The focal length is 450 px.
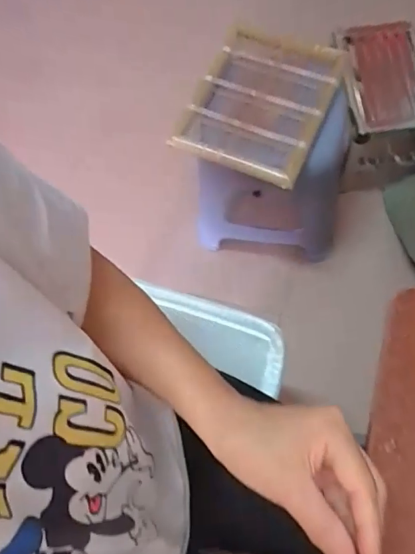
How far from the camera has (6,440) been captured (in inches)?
8.63

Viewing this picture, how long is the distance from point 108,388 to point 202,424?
6.8 centimetres

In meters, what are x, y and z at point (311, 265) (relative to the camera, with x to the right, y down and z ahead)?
(0.249, -0.026, 1.036)

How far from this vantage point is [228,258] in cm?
107.0

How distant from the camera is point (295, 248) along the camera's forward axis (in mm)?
1016

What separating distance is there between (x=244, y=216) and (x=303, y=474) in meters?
0.723

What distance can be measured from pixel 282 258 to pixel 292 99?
34.7 cm

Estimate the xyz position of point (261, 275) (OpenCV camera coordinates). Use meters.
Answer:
(0.138, -0.002, 1.084)

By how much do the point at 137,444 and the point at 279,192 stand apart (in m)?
0.645

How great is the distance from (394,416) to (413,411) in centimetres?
1.8

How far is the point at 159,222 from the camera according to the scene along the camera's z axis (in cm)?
102.7

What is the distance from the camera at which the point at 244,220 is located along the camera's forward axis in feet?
3.099

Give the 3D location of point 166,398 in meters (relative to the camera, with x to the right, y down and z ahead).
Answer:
(-0.028, 0.091, 0.331)

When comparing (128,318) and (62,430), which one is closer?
(62,430)

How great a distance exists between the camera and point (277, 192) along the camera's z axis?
2.839 feet

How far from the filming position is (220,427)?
29.6cm

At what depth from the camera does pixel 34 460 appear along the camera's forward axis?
0.235m

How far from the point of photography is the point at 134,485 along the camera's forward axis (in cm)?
32.0

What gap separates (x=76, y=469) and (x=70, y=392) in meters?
0.044
